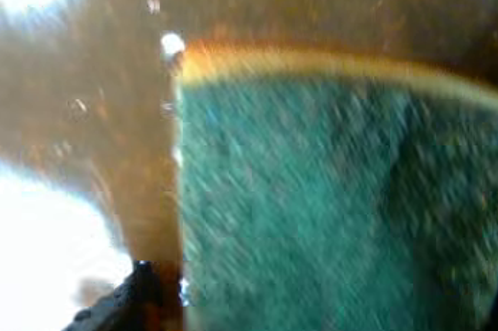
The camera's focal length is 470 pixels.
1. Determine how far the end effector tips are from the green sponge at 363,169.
3.6 centimetres
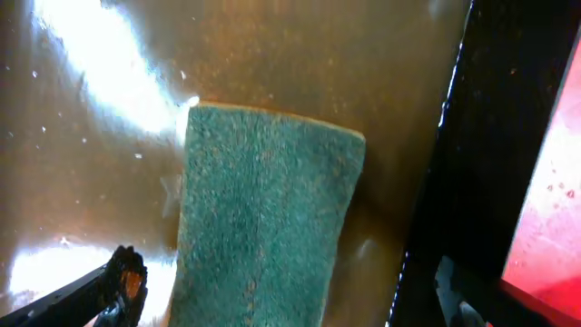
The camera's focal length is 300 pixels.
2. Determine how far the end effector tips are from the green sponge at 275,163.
3.5 centimetres
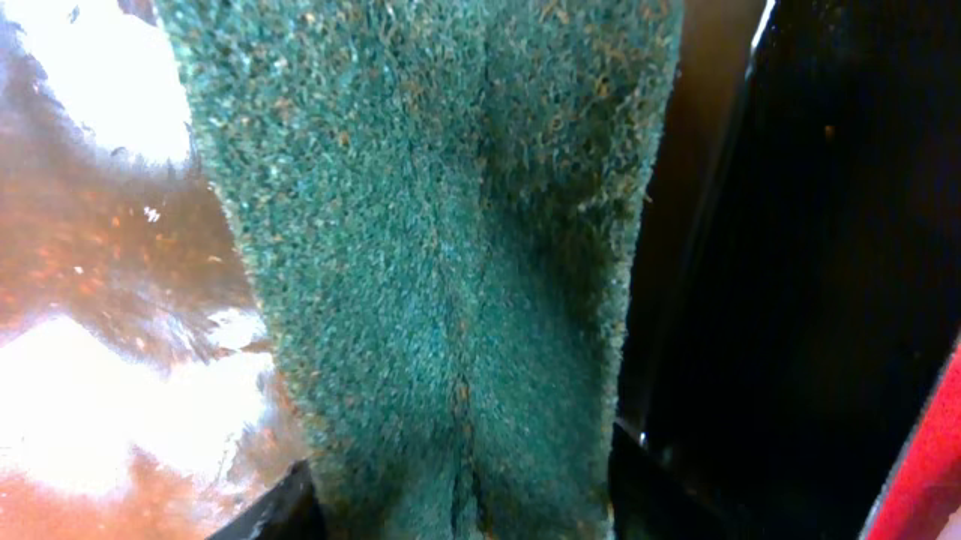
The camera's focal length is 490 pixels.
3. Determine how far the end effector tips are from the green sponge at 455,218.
4.7 centimetres
